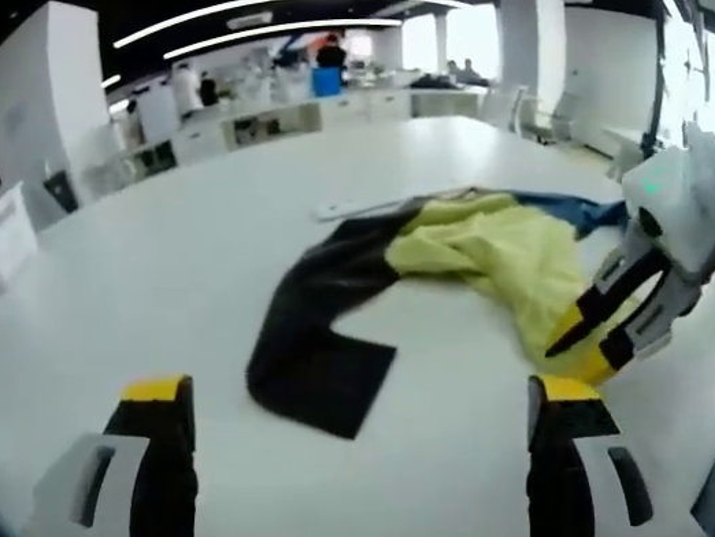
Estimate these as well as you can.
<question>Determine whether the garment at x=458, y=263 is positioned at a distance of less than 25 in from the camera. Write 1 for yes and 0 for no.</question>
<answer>1</answer>
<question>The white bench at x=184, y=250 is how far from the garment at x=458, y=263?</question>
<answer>about 37.7 cm</answer>
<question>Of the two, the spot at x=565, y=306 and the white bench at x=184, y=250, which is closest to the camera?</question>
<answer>the spot at x=565, y=306</answer>
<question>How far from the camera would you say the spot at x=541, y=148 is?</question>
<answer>about 69.4 cm</answer>
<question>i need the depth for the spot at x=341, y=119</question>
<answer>about 207.6 cm</answer>
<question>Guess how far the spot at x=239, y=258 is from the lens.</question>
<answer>about 35.5 cm</answer>
